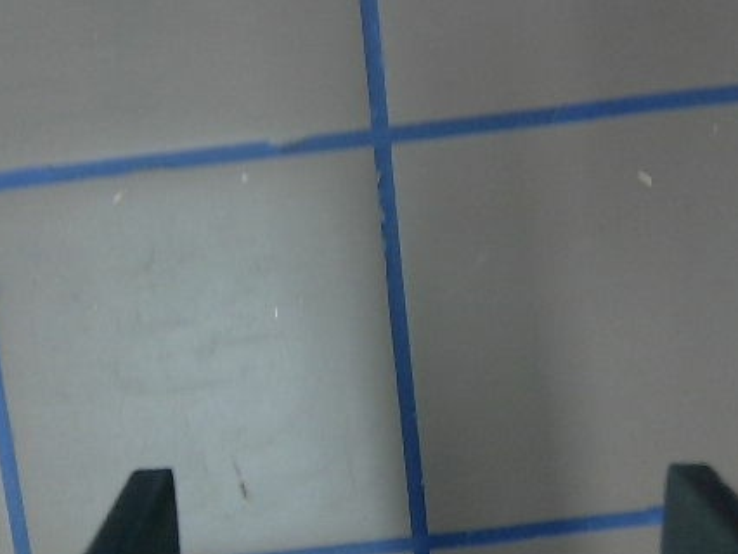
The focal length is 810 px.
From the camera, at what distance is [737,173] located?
46.9 cm

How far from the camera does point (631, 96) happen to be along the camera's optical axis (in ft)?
1.515

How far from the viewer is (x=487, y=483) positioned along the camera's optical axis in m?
0.489

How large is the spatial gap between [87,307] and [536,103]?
285 millimetres

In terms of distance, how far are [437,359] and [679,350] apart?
0.472 feet

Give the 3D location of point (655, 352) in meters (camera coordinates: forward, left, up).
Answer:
(0.481, -0.170, -0.045)

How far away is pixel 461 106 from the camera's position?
1.513ft

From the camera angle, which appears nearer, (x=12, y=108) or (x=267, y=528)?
(x=12, y=108)

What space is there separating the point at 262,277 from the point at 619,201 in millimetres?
211

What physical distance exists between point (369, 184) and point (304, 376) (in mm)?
120

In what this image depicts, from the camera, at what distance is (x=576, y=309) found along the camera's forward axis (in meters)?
0.477

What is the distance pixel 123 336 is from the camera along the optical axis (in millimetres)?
475

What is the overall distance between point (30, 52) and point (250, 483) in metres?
0.280

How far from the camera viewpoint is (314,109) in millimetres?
460

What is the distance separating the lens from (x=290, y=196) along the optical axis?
1.529ft

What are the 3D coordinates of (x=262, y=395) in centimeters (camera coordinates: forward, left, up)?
(48.0, 6.3, -7.1)

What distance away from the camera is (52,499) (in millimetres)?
487

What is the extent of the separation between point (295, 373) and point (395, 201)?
0.117 metres

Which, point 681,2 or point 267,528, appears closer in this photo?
point 681,2

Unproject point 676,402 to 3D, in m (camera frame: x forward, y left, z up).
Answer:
(0.485, -0.184, -0.075)
